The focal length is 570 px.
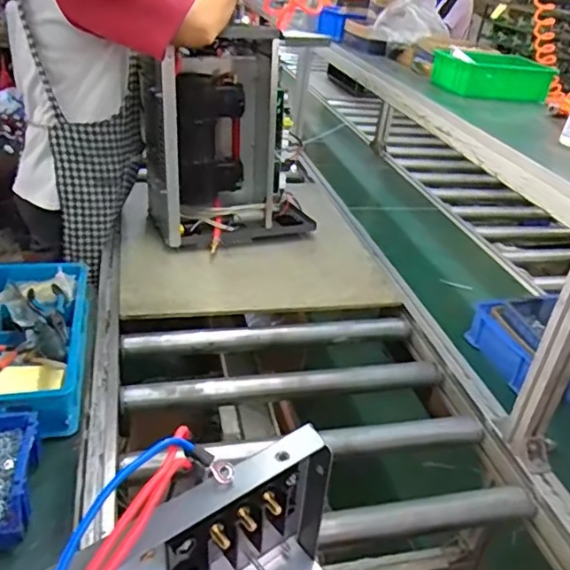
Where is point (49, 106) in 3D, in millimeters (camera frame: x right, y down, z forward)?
(-500, -378, 1217)

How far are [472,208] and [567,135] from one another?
3.331 ft

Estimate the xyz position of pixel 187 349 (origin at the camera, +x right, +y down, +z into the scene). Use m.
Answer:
(-0.196, 0.129, 1.153)

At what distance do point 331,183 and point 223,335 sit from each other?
3.395 ft

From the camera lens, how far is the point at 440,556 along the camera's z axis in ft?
3.42

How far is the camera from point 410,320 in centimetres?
124.9

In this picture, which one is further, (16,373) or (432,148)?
(432,148)

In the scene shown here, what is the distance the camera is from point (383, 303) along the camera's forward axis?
4.172 feet

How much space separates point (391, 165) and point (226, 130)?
104.8 centimetres

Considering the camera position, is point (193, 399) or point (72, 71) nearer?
point (193, 399)

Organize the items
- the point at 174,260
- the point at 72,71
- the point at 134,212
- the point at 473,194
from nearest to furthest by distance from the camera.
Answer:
the point at 72,71
the point at 174,260
the point at 134,212
the point at 473,194

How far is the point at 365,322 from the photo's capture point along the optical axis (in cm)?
124.7

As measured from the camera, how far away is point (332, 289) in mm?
1331

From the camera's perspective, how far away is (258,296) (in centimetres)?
129.7

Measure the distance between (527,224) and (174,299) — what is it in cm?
130.2

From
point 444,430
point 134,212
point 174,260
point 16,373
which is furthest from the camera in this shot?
point 134,212

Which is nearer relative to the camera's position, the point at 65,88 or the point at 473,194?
the point at 65,88

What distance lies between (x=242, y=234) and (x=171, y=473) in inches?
44.99

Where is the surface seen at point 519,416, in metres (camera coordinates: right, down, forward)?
(0.365, 0.204, 0.891)

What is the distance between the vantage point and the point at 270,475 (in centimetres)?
33.4

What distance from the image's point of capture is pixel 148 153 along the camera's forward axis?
1407 millimetres

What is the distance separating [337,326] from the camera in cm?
123.1

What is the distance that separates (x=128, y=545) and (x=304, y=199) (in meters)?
1.43
